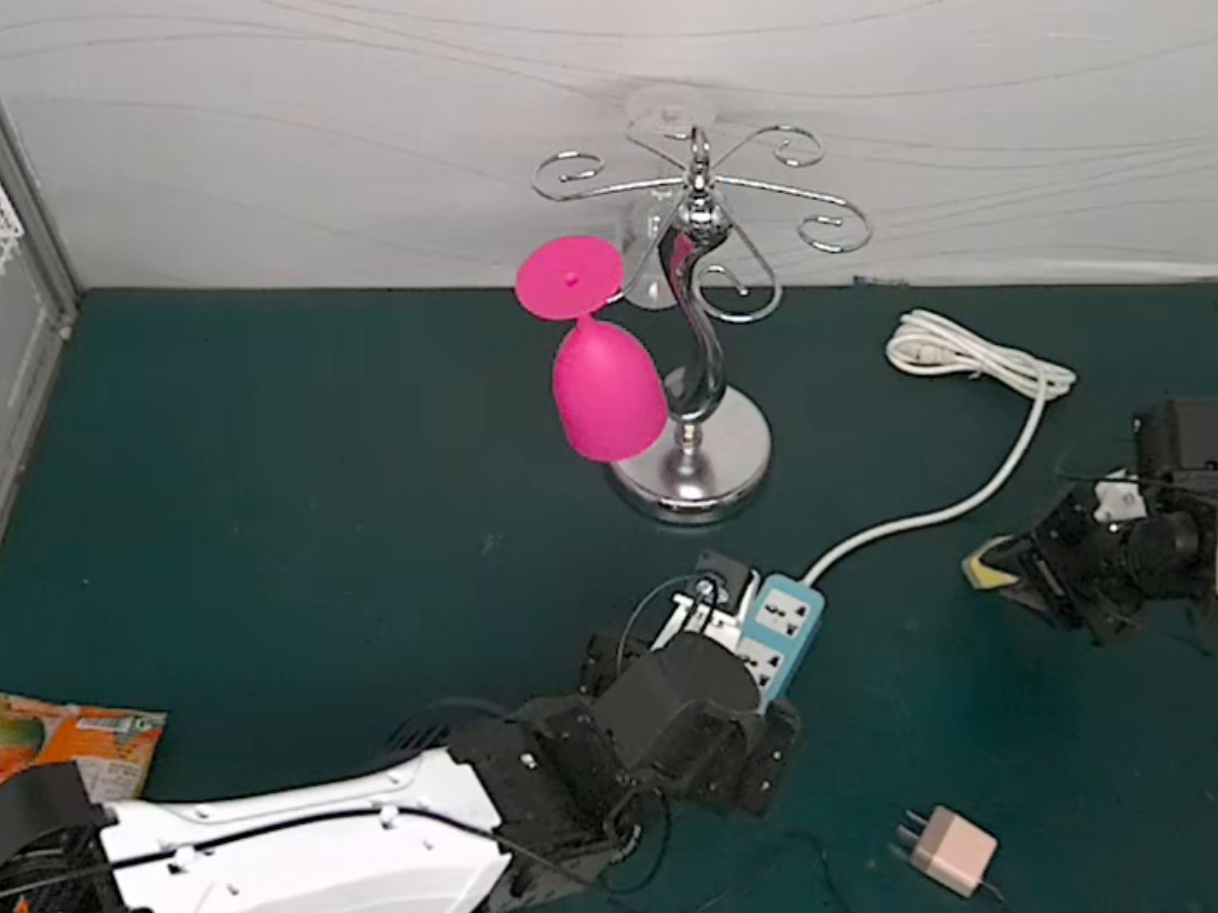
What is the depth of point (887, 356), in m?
1.179
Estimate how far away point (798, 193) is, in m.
0.911
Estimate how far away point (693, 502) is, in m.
1.111
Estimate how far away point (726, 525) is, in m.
1.069
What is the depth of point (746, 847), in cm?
88.6
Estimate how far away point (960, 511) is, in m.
1.062
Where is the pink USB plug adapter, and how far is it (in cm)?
(948, 842), 86.6 cm
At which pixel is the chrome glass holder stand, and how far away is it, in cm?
(710, 455), 112.0 cm
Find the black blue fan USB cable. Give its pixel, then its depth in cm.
(819, 844), 88.5 cm
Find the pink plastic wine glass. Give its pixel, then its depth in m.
(609, 394), 0.933 m
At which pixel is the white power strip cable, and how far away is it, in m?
(920, 342), 1.159 m
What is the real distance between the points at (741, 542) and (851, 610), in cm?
10.7
